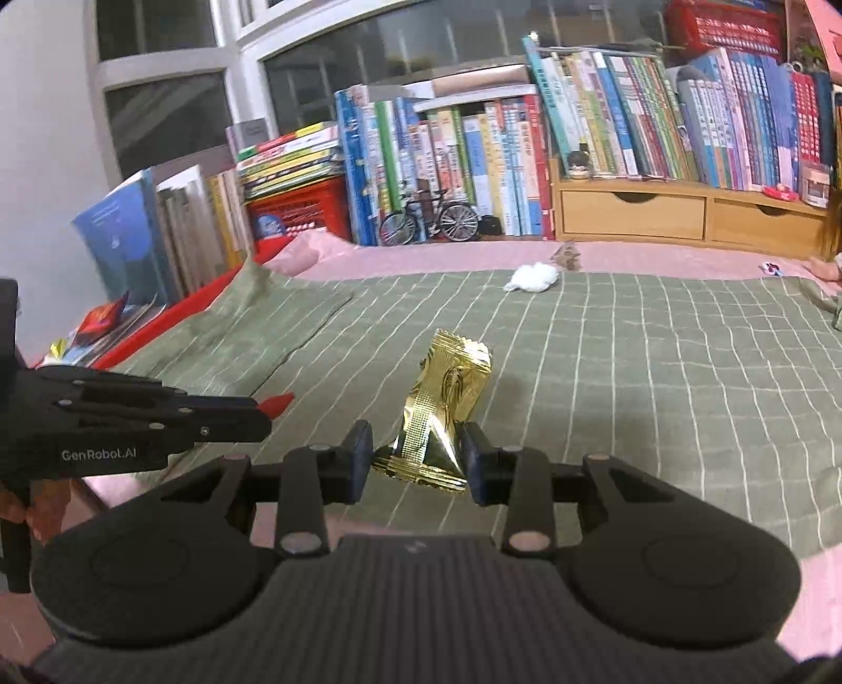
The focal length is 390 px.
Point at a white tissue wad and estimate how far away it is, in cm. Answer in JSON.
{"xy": [530, 279], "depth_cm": 40.3}
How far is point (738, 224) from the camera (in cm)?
42.0
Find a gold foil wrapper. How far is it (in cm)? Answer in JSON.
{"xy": [445, 393], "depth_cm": 14.3}
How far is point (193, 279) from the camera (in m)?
0.59
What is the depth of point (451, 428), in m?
0.14
